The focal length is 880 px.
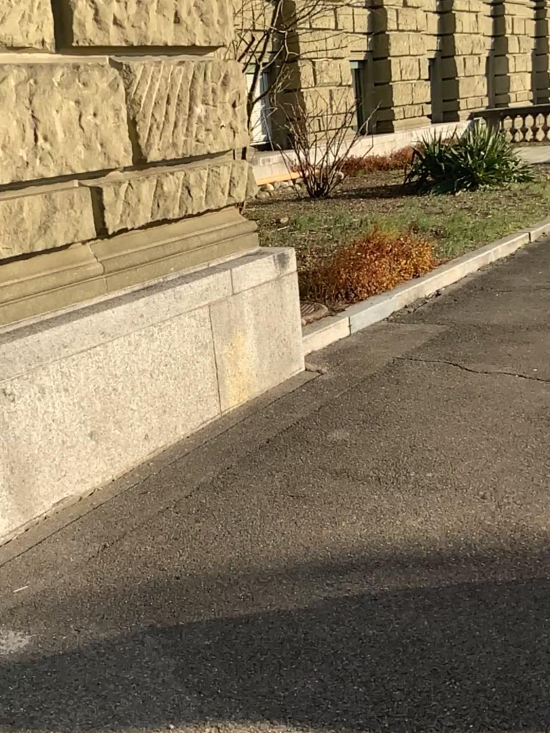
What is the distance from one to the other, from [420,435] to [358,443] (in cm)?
28

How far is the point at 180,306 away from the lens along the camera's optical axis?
3989 mm

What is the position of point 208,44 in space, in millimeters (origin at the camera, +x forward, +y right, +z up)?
(4198, -321, 1572)

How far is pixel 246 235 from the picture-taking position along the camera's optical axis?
15.0 ft

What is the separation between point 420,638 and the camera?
2536 millimetres

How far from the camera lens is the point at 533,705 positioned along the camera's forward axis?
2261 mm

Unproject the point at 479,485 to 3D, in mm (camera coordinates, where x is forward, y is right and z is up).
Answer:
(3421, 772, -446)

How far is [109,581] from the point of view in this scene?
2936 millimetres

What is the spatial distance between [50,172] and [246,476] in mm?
1461

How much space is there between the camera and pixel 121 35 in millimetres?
3702

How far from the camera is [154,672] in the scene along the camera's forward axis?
2.46m

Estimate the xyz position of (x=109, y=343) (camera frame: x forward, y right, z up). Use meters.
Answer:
(3.64, -0.69, 0.09)

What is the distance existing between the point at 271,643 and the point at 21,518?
1226 millimetres

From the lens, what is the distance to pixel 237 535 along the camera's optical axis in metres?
3.18

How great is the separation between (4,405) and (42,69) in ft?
4.36

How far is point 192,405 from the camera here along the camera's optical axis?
4187 mm
